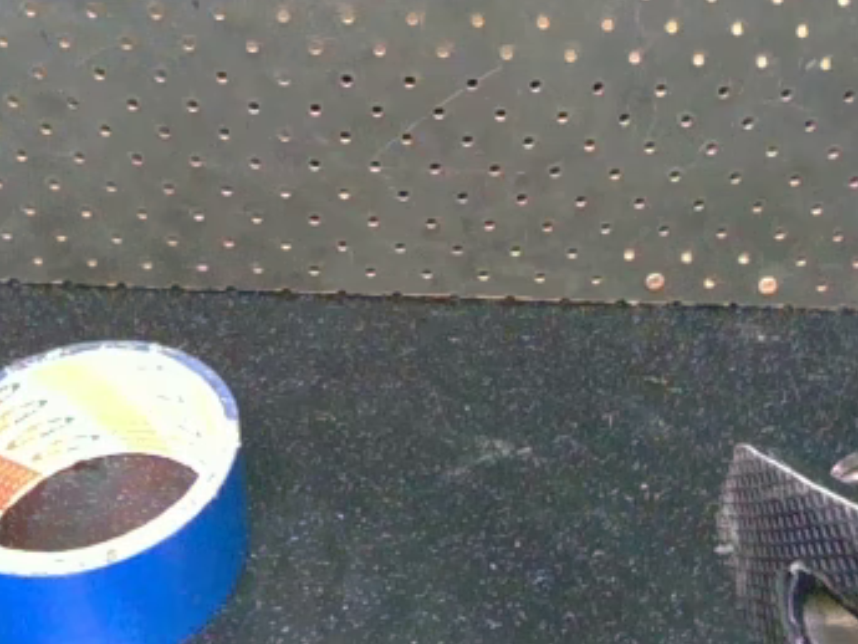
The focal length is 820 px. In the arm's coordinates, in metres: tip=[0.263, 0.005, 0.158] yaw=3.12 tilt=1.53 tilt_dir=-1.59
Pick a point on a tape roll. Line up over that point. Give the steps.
Tape roll: pixel (100, 401)
Where the gripper would land: below the image
Offset right in the image ≈ -0.084 m
Offset up in the image ≈ 0.137 m
Image right, in the arm's axes = (cos(yaw), sin(yaw)) = (cos(3.12), sin(3.12)) = (-1.000, 0.022)
Image up, in the arm's axes = (-sin(yaw), cos(yaw)) = (-0.022, -1.000)
Move = offset right * image right + offset up * image up = -0.084 * (-1.000, 0.022) + 0.137 * (-0.022, -1.000) = (0.081, -0.139) m
Goal = tip + move = (0.263, 0.005) + (0.081, -0.139) = (0.344, -0.134) m
Distance to move = sqrt(0.081^2 + (-0.139)^2) = 0.161 m
Lined up already (within 0.02 m)? 0.161 >= 0.02, so no
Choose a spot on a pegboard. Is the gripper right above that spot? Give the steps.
Pegboard: pixel (471, 28)
Where the gripper would land: below the image
Offset right in the image ≈ 0.047 m
Offset up in the image ≈ 0.248 m
Image right, in the arm's axes = (cos(yaw), sin(yaw)) = (cos(3.12), sin(3.12)) = (-1.000, 0.022)
Image up, in the arm's axes = (-sin(yaw), cos(yaw)) = (-0.022, -1.000)
Move = offset right * image right + offset up * image up = 0.047 * (-1.000, 0.022) + 0.248 * (-0.022, -1.000) = (-0.052, -0.247) m
Goal = tip + move = (0.263, 0.005) + (-0.052, -0.247) = (0.211, -0.242) m
Distance to move = sqrt((-0.052)^2 + (-0.247)^2) = 0.252 m
Lined up (within 0.02 m)? 0.252 >= 0.02, so no
